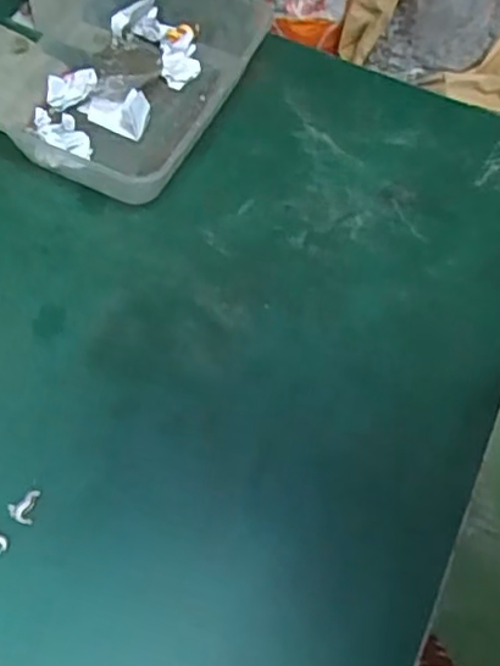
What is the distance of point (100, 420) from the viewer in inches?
18.29

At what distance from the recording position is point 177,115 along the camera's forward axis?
59.9 cm

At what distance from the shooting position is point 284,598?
42.6 centimetres

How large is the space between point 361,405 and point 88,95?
0.324 m

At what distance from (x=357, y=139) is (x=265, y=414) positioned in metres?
0.248

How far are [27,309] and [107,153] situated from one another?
5.74 inches

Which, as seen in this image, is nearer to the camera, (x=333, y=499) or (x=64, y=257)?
(x=333, y=499)

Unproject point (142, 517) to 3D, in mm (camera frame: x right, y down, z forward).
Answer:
(-63, 107, 437)

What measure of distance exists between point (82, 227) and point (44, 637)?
275mm

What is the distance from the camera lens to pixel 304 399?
0.484 metres

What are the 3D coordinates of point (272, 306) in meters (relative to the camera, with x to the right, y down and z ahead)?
(0.015, -0.018, 0.511)

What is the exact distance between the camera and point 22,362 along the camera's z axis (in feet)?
1.573

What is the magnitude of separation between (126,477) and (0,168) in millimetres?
266

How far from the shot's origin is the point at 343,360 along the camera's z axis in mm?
501

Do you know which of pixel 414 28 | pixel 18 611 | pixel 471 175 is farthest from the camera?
pixel 414 28

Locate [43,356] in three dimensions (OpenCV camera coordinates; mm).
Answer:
(-135, 15, 483)

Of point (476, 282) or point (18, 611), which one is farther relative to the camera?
point (476, 282)

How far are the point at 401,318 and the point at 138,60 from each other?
0.319 metres

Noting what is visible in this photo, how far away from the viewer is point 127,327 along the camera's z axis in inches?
19.55

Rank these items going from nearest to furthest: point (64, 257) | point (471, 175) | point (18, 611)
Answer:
point (18, 611) → point (64, 257) → point (471, 175)

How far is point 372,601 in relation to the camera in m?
0.426

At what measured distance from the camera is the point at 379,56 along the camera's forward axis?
52.08 inches

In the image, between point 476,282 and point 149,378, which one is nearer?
point 149,378
